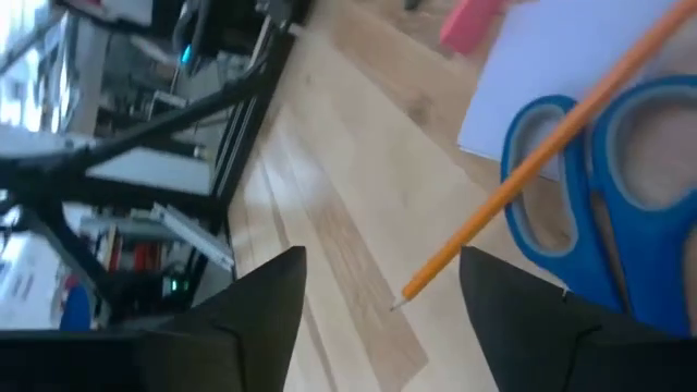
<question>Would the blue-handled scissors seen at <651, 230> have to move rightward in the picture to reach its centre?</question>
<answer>no</answer>
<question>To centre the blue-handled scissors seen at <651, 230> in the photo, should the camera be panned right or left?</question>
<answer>right</answer>
